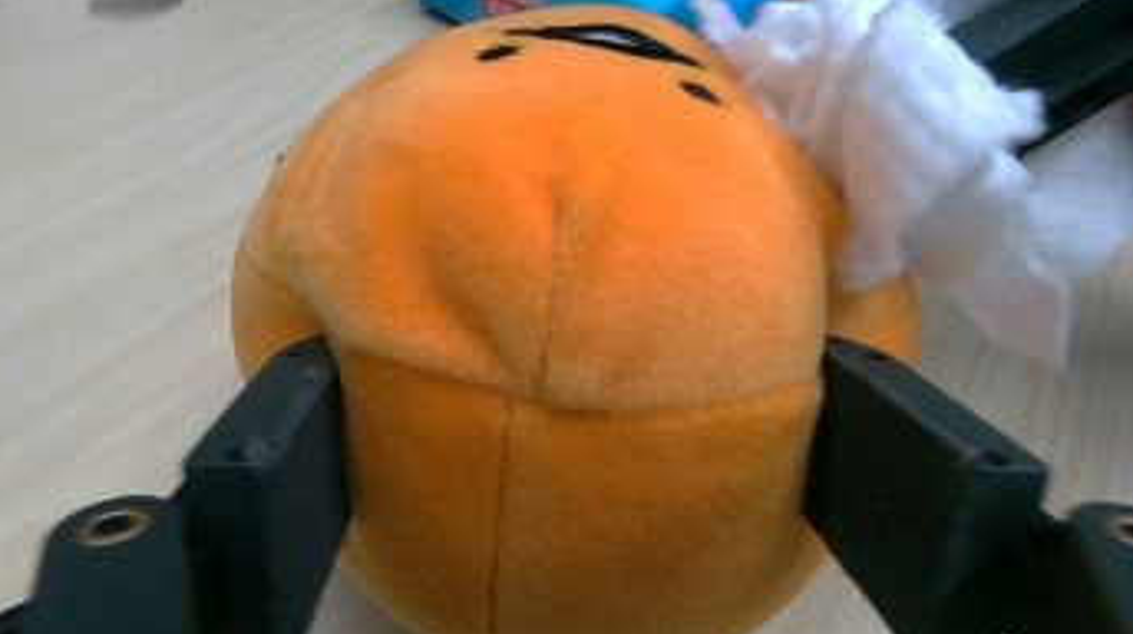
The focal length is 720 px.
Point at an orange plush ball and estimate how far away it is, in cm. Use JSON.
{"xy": [549, 226], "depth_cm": 7.8}
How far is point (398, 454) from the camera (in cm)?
8.2
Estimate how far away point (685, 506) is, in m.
0.080
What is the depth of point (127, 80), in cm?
32.4
